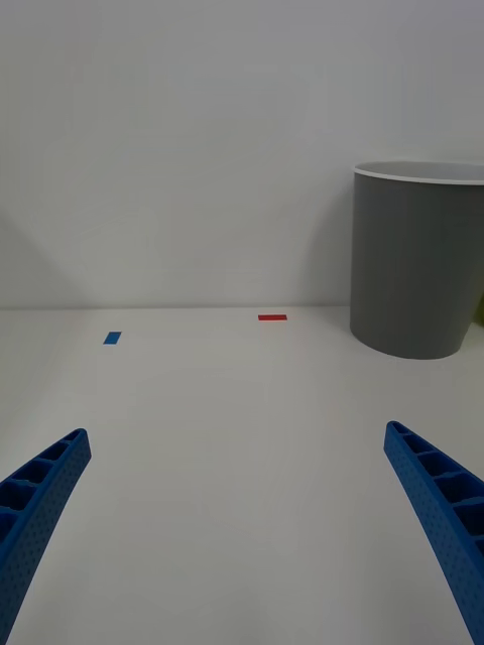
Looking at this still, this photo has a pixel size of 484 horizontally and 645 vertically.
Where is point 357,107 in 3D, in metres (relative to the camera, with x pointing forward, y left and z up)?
(0.542, -0.161, 0.300)

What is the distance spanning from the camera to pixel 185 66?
514mm

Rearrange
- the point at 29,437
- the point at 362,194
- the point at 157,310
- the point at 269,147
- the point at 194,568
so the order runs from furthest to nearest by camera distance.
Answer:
the point at 157,310
the point at 269,147
the point at 362,194
the point at 29,437
the point at 194,568

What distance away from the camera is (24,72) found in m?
0.514

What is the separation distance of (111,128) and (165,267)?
21.2cm

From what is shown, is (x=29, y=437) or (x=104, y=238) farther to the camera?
(x=104, y=238)

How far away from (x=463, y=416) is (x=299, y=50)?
490 millimetres

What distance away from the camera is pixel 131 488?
13.25 inches

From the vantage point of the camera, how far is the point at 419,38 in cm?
50.7

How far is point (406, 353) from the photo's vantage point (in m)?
0.524

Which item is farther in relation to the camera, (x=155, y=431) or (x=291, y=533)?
(x=155, y=431)

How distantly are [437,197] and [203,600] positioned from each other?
41.8 cm

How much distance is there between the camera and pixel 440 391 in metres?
0.464

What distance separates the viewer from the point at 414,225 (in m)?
0.438

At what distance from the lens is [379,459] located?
1.202ft

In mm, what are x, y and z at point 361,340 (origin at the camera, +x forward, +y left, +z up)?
(565, -172, -22)

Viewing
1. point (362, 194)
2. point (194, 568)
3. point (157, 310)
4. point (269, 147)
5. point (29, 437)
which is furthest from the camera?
point (157, 310)

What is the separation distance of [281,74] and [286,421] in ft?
1.468

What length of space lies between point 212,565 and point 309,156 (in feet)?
1.706

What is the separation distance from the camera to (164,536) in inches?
11.59

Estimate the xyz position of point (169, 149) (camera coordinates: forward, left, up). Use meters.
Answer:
(0.561, 0.101, 0.249)

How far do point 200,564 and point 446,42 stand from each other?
0.654 meters

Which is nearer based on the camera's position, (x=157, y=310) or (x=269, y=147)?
(x=269, y=147)
